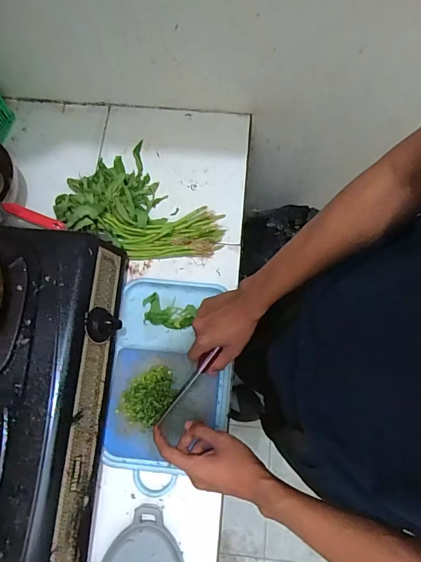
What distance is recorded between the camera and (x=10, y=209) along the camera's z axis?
0.657 metres

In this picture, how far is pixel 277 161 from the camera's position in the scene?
981mm

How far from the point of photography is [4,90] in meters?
0.806

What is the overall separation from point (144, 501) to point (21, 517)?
177 mm

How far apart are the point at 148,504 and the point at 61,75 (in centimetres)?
79.1

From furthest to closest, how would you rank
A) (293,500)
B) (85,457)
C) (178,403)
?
(178,403)
(85,457)
(293,500)

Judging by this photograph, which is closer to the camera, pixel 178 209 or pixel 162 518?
pixel 162 518

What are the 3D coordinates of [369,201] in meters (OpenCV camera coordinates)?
(0.165, -0.082, 0.413)

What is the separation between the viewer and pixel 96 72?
0.776 metres

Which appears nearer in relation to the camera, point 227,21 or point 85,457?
point 85,457

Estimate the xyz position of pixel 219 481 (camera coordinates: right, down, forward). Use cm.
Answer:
(1.1, 25.0, 49.7)

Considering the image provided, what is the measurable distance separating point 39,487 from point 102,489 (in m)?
0.125

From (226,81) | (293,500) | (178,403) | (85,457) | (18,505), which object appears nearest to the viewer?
(293,500)

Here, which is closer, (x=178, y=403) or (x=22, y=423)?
(x=22, y=423)

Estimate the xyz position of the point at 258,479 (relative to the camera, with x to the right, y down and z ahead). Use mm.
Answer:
(58, 241, 484)

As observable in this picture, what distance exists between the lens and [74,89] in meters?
0.809

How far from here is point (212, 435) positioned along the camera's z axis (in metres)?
0.525

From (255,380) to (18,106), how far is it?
960mm

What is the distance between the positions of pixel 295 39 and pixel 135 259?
457 millimetres

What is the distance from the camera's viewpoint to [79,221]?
2.212ft

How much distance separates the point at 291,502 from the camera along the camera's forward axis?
1.465 feet

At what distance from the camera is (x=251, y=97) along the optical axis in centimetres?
77.8

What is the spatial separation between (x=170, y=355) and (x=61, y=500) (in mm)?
249
